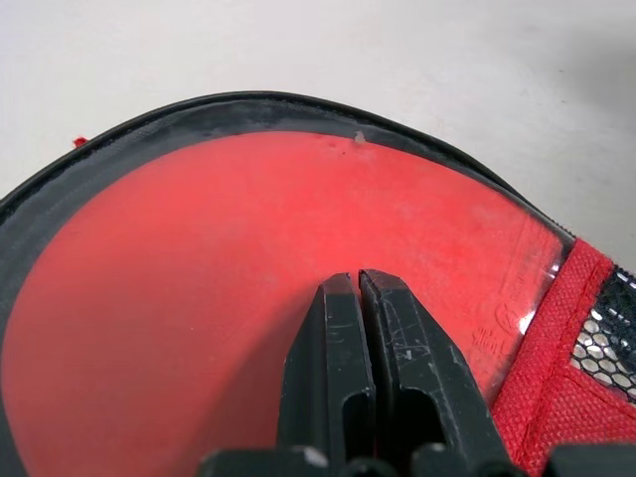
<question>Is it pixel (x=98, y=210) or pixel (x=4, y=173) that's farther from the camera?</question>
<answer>Pixel (x=4, y=173), I'd say.</answer>
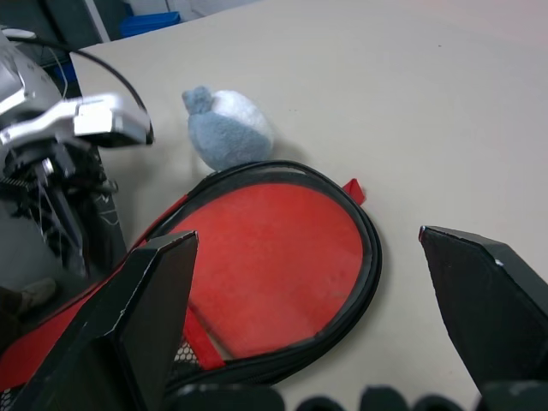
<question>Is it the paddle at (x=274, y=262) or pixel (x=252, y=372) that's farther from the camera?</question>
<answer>The paddle at (x=274, y=262), I'd say.</answer>
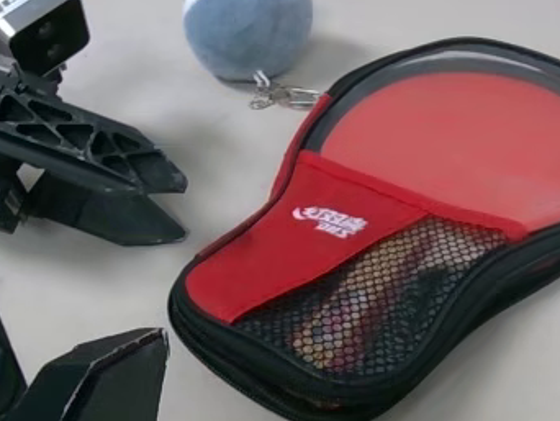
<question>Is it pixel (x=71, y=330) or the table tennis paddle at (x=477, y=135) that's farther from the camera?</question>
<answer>The table tennis paddle at (x=477, y=135), I'd say.</answer>
